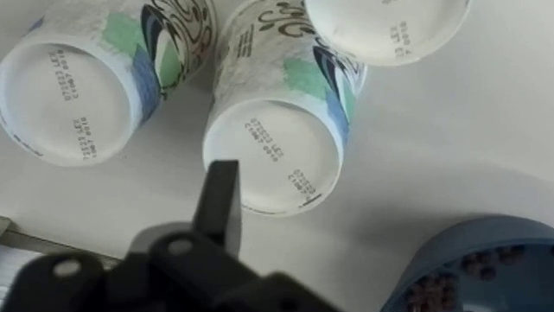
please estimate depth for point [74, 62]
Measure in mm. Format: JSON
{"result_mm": 255}
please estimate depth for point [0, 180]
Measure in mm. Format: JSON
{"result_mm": 431}
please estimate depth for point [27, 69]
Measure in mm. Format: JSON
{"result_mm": 259}
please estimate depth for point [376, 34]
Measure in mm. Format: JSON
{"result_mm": 230}
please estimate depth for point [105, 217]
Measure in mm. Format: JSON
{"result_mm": 441}
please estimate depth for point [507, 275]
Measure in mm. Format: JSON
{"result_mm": 427}
